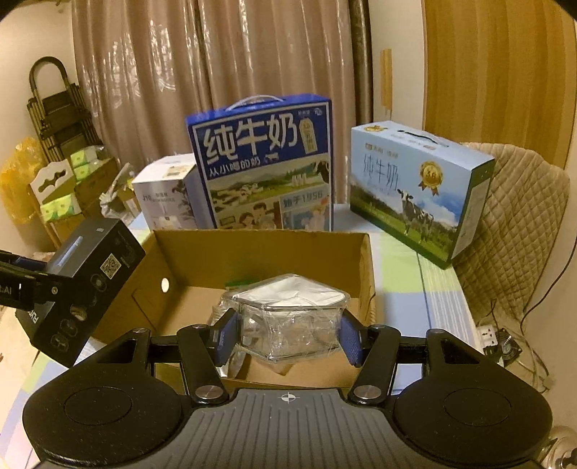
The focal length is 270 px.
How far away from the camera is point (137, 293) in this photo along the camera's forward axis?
0.36 metres

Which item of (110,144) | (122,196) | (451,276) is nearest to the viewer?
(451,276)

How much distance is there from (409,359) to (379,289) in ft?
1.22

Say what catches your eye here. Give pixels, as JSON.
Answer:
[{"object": "clear packet", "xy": [292, 318]}, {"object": "green packet", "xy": [242, 283]}]

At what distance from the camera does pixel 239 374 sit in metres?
0.33

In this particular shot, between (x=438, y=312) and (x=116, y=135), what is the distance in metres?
1.99

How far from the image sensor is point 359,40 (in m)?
0.97

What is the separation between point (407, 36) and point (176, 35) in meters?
1.25

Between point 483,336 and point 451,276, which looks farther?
point 483,336

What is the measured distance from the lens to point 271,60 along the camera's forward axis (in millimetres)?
1152

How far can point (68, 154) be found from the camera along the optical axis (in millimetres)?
1277

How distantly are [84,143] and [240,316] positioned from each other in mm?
2097

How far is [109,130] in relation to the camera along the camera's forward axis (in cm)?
144.7

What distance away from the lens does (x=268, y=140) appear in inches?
15.27

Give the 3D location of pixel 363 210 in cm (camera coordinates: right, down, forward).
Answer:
(17.0, -8.8, 59.2)

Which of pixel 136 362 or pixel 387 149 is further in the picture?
pixel 387 149

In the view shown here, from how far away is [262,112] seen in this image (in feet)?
1.18

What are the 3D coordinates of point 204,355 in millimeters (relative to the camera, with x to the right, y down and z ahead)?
(-26, 33, 75)
